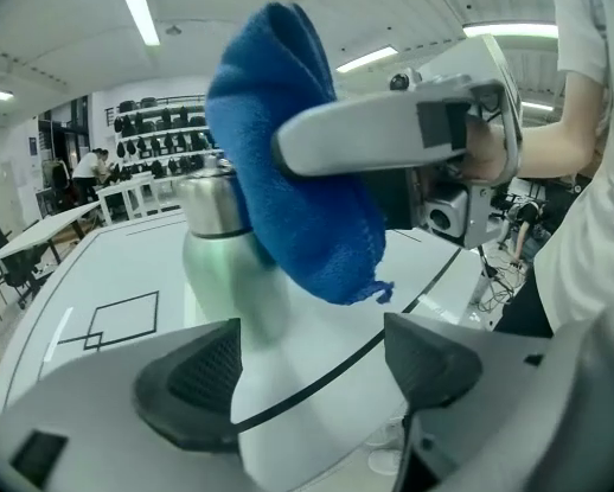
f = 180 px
Estimate the true distance between the point at (x=257, y=115) and the point at (x=206, y=149).
A) 1.75 meters
B) 7.57 meters
C) 3.64 meters
D) 0.84 meters
-> C
Estimate the true distance between the point at (x=168, y=174) and the point at (x=324, y=125).
A) 8.95 meters
B) 13.85 meters
C) 5.78 meters
D) 3.74 meters
-> D
Estimate the true distance between the point at (x=338, y=147) and the point at (x=403, y=232).
A) 0.15 meters
B) 0.32 meters
-> B
